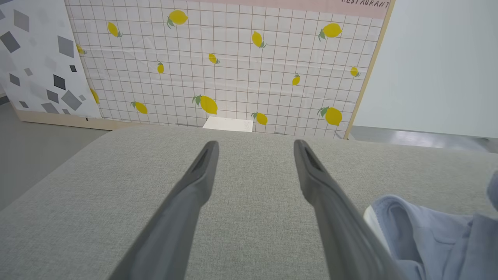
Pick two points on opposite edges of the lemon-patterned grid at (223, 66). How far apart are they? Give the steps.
Actual size ≈ 123.6 cm
Opposite edges: (80, 55), (364, 78)
Apparent size = √((364 - 80)² + (78 - 55)²) = 285 px
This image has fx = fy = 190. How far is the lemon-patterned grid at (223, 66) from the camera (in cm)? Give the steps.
Distance = focal length × actual size / apparent size = 190 × 123.6 / 285 = 82.4 cm
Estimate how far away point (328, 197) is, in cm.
7.0
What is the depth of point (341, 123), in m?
0.888
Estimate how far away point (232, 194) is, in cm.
24.7
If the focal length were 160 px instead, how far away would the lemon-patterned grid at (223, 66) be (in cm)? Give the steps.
Distance = focal length × actual size / apparent size = 160 × 123.6 / 285 = 69.4 cm
